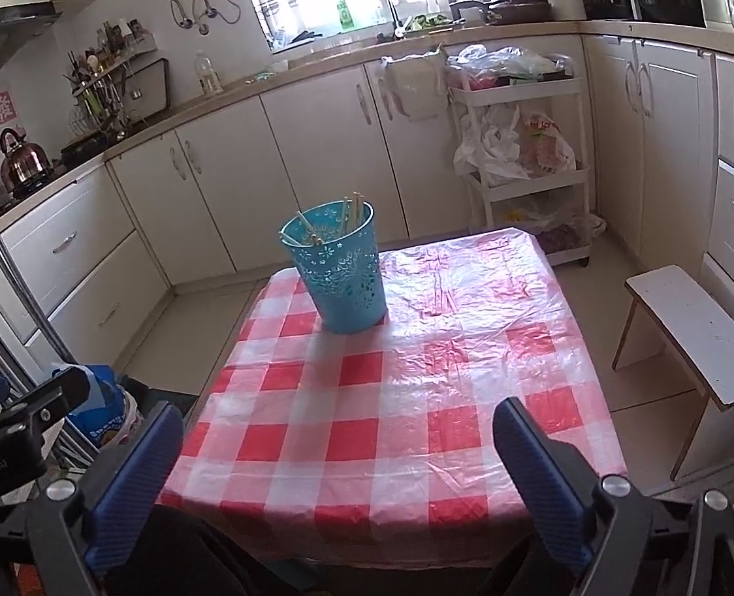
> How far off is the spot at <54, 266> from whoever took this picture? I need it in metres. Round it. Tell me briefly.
The camera is separated from the spot at <54, 266> by 1.08 metres.
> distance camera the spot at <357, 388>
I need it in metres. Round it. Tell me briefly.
From the lens, the spot at <357, 388> is about 0.49 metres away.
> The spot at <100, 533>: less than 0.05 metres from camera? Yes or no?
no
